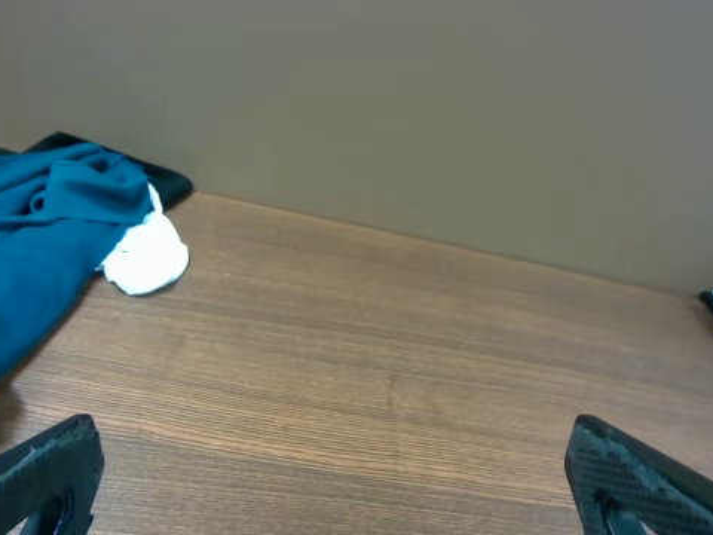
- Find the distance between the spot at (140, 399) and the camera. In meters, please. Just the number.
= 0.30
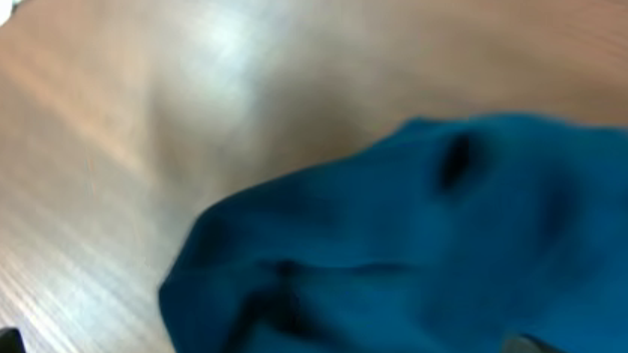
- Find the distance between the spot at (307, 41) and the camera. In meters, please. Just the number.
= 0.33
